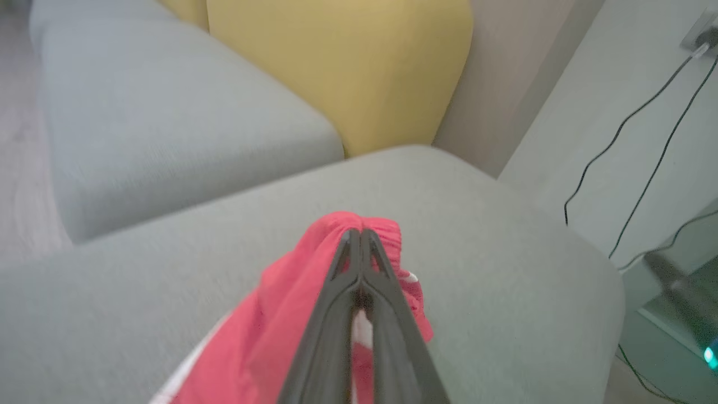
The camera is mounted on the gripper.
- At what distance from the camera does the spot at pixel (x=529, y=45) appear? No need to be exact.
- 65 cm.
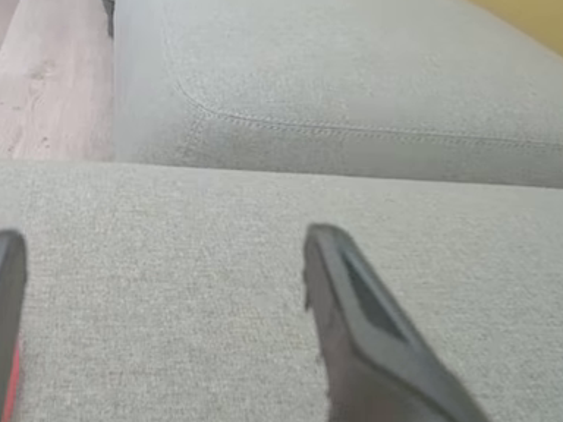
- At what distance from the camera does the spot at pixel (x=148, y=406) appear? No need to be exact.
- 27 cm.
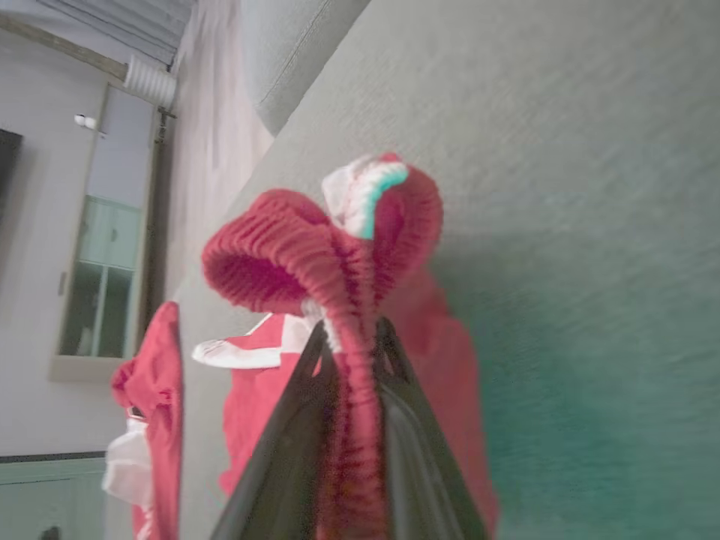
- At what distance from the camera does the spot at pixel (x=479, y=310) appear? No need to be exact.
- 16 cm.
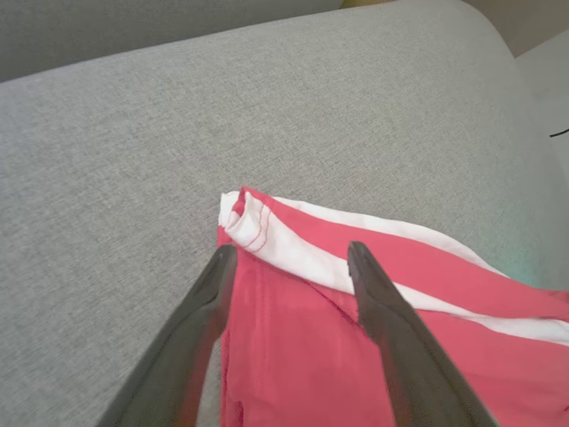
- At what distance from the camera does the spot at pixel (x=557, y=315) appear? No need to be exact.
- 20 cm.
